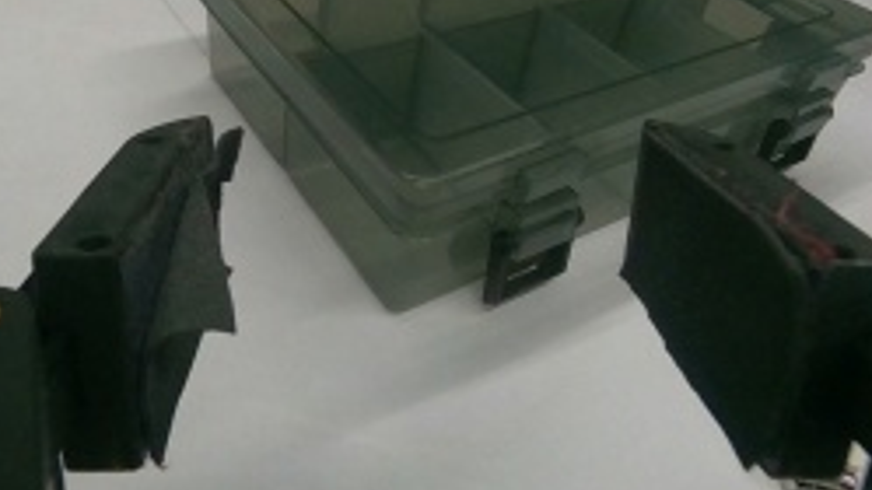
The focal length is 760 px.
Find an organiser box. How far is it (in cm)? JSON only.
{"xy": [537, 64], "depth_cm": 26.6}
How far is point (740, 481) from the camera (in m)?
0.176
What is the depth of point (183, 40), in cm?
29.7
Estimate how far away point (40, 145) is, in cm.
24.1
